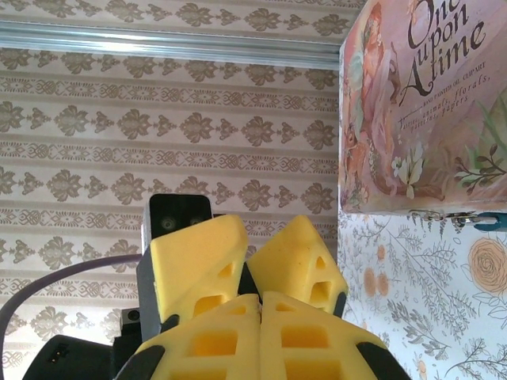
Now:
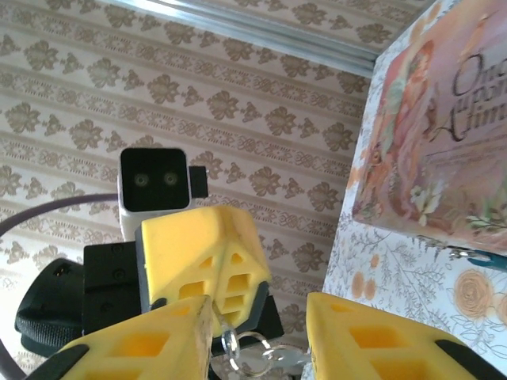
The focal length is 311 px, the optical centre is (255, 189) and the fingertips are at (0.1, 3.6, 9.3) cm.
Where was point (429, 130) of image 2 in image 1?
[396, 93]
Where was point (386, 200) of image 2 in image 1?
[370, 182]
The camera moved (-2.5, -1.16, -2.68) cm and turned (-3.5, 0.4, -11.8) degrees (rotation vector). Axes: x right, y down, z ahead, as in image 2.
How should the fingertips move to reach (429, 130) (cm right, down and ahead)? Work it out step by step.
In image 1: (396, 93)
Lens distortion: small
With the camera's turn undone = (396, 93) rotated by (3.5, -0.4, 11.8) degrees = (415, 104)
Shift in y = 104 - 130 = -26 px
Pixels from centre = 104 - 189 = -85 px
Depth = (focal length · move down - pixels from centre · move ahead) / shift = (311 · (-1.16) - (-85) · (-2.68)) / (-26) = (-360.76 - 227.8) / (-26) = -588.56 / (-26) = 22.6 cm
Right of the camera ≈ 12.8 cm
Down from the camera ≈ -4.4 cm
Offset = (right, down, depth) - fingertips = (12.8, -4.4, 22.6) - (0.1, 3.6, 9.3) = (12.7, -8.0, 13.3) cm
Would closing now pinch that exact spot? no
